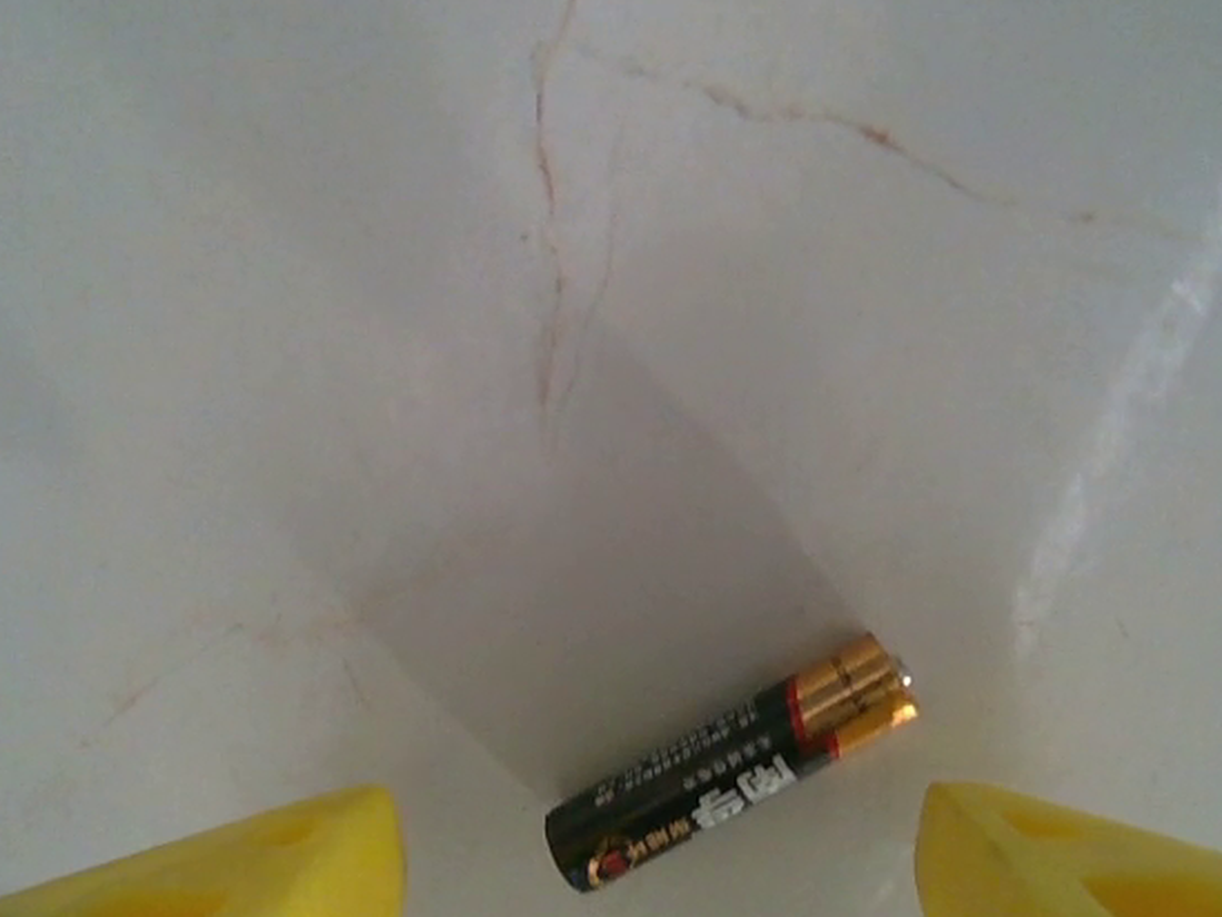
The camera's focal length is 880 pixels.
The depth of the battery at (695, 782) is 9.5 centimetres.
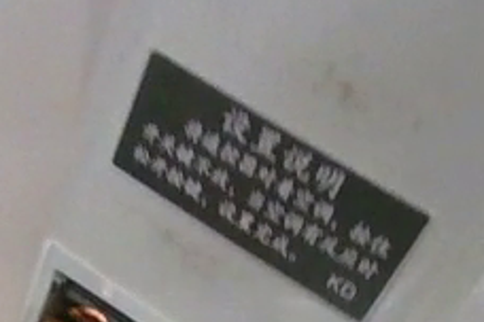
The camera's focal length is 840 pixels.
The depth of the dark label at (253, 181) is 9.6 centimetres.
